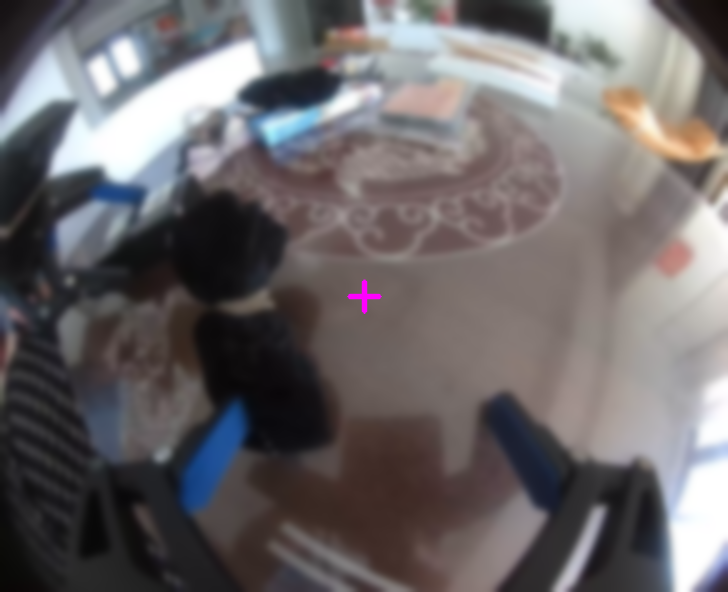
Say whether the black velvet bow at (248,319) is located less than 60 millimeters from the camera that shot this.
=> No
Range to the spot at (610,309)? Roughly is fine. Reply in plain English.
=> That's 126 millimeters.
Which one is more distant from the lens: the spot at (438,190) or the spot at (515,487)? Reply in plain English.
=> The spot at (438,190) is deeper.
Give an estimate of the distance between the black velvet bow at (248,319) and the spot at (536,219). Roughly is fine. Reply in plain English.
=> Straight line: 182 millimeters.
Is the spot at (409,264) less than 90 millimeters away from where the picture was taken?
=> No
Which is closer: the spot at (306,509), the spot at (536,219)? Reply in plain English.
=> The spot at (306,509) is nearer the lens.
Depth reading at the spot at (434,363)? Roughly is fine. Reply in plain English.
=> Looks like 124 millimeters.
